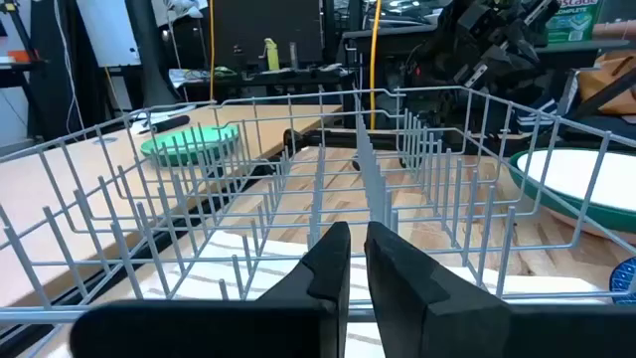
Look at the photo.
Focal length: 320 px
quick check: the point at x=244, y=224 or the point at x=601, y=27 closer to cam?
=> the point at x=244, y=224
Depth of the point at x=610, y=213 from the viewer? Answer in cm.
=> 34.7cm
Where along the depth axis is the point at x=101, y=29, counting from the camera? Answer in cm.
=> 343.8cm
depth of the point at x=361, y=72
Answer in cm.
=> 112.2cm
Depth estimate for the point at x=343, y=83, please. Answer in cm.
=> 208.4cm
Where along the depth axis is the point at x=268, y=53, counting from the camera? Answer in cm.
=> 258.8cm
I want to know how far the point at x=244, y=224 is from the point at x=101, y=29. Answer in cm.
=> 408.7cm
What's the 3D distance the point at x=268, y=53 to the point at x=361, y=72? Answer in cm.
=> 170.2cm
